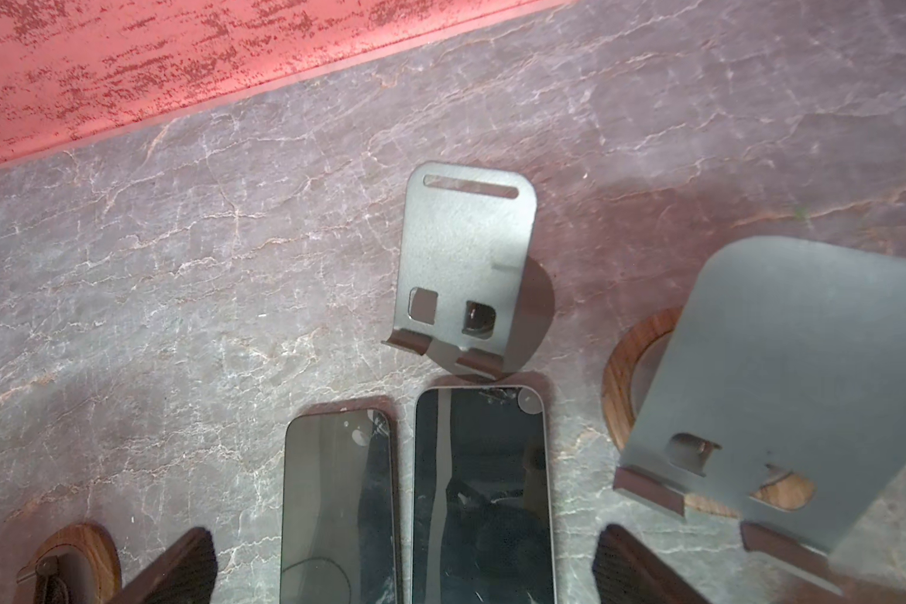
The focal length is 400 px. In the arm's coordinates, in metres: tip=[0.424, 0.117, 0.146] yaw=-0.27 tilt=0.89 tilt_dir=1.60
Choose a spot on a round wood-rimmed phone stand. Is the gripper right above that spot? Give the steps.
Round wood-rimmed phone stand: at (789, 489)
Going straight down, the gripper lands at: (476, 519)
Error right in the image ≈ 0.117 m
Error up in the image ≈ 0.013 m
Image right, in the arm's axes = (cos(yaw), sin(yaw)) = (cos(-0.27), sin(-0.27)) = (0.964, -0.267)
Image up, in the arm's axes = (-sin(yaw), cos(yaw)) = (0.267, 0.964)
Move = error right × image right + error up × image up = 0.117 × (0.964, -0.267) + 0.013 × (0.267, 0.964) = (0.116, -0.019) m
New position = tip + move = (0.424, 0.117) + (0.116, -0.019) = (0.540, 0.098) m
Length of the move = √(0.116² + (-0.019)²) = 0.118 m
Lined up (within 0.02 m)? 0.118 ≥ 0.02, so no
